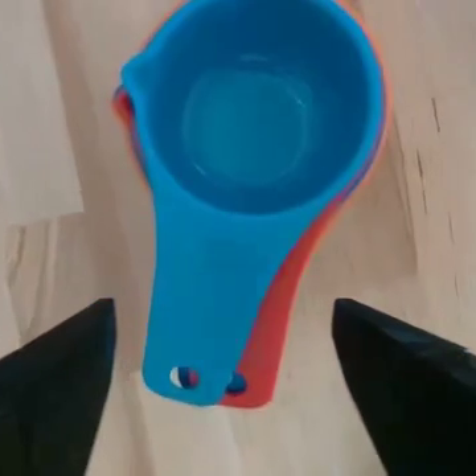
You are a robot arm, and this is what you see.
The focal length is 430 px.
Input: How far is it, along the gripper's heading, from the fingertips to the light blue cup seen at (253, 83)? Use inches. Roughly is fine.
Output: 2
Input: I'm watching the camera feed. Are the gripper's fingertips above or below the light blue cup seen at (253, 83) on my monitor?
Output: Below
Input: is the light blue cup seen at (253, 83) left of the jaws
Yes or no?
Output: No
